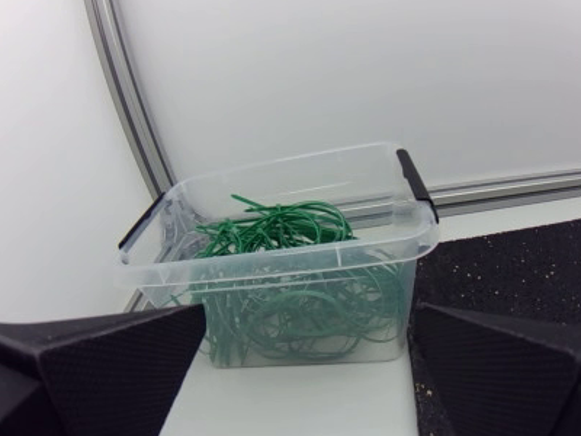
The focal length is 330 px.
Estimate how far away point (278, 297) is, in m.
0.263
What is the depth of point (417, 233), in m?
0.210
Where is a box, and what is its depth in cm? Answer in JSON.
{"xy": [304, 304], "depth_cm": 26.7}
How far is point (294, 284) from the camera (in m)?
0.249
